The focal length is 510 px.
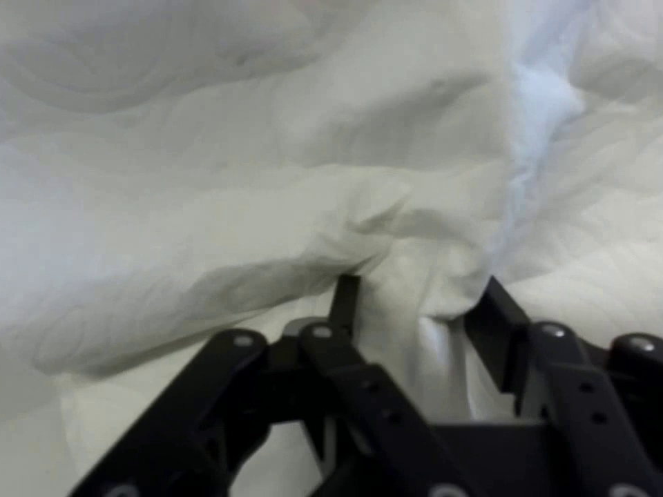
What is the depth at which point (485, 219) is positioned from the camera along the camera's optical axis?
0.499ft

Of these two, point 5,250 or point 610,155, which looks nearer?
point 5,250

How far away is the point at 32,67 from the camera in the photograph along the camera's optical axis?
15.3cm

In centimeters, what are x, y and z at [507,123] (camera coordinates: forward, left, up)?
(15.1, -5.2, 3.7)

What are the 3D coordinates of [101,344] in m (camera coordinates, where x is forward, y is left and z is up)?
(0.156, 0.072, -0.030)

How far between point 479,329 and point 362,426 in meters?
0.083

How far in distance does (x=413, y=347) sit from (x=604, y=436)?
75mm

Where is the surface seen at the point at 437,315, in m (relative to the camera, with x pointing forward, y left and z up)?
(0.152, -0.032, -0.020)

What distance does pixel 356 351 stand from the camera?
0.383ft

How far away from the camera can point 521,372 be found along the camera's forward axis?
137 millimetres

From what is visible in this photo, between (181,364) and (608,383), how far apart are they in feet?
0.407

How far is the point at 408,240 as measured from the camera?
6.32 inches

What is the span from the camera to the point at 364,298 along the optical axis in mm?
163

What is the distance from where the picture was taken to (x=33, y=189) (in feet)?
0.515

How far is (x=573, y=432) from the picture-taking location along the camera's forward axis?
8.5cm

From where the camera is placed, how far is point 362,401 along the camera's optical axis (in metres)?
0.092

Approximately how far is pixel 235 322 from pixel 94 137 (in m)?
0.074

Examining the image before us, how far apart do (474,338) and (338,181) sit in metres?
0.066

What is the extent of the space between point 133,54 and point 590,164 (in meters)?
0.153
